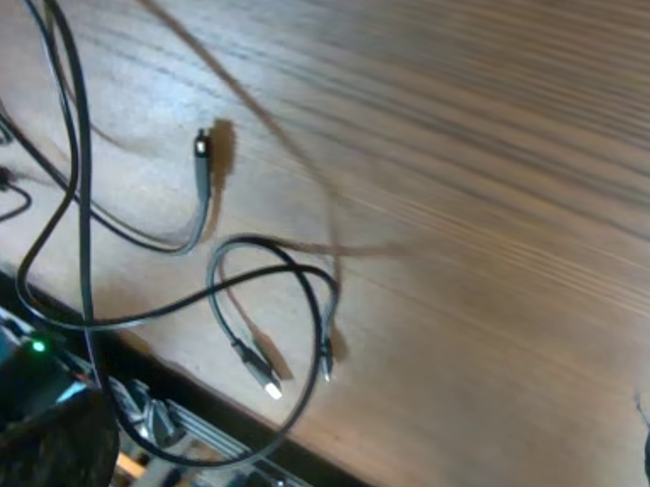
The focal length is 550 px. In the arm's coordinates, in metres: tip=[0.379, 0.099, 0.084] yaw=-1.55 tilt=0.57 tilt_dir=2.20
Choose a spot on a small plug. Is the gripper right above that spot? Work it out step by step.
Small plug: pixel (258, 365)
Going straight down, the gripper lands at: (544, 146)
Error right in the picture ≈ -0.149 m
Error up in the picture ≈ -0.226 m
Picture right, in the arm's axes = (cos(yaw), sin(yaw)) = (cos(-1.55), sin(-1.55)) = (0.021, -1.000)
Picture up, in the arm's axes = (-sin(yaw), cos(yaw)) = (1.000, 0.021)
Move = error right × picture right + error up × picture up = -0.149 × (0.021, -1.000) + (-0.226) × (1.000, 0.021) = (-0.229, 0.144) m
Goal = tip + move = (0.379, 0.099) + (-0.229, 0.144) = (0.150, 0.243) m
Length of the move = √((-0.229)² + 0.144²) = 0.271 m
Lined up (within 0.02 m)? 0.271 ≥ 0.02, so no
